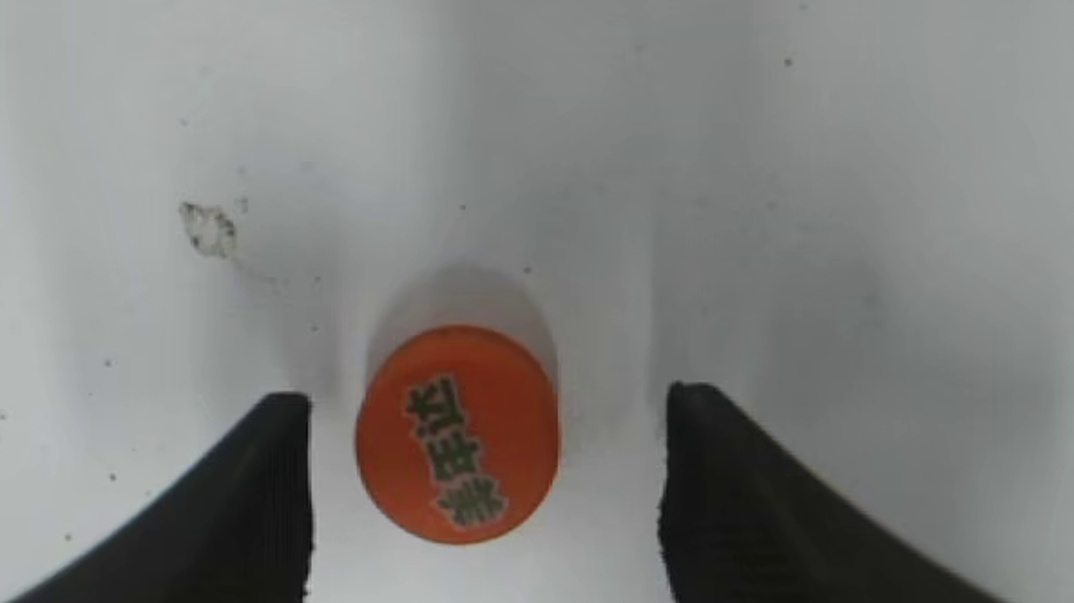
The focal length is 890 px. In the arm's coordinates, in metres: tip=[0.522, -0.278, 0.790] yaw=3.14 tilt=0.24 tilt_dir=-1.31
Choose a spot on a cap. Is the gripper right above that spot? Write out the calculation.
Cap: at (455, 435)
Spot straight below the gripper: (490, 459)
Offset right in the picture ~ -0.004 m
Offset up in the picture ~ 0.006 m
Picture right, in the arm's axes = (cos(yaw), sin(yaw)) = (cos(3.14), sin(3.14)) = (-1.000, 0.002)
Picture up, in the arm's axes = (-sin(yaw), cos(yaw)) = (-0.002, -1.000)
Move = offset right * picture right + offset up * picture up = -0.004 * (-1.000, 0.002) + 0.006 * (-0.002, -1.000) = (0.004, -0.006) m
Goal = tip + move = (0.522, -0.278) + (0.004, -0.006) = (0.526, -0.284) m
Length of the move = sqrt(0.004**2 + (-0.006)**2) = 0.007 m
Lined up (within 0.02 m)? 0.007 < 0.02, so yes
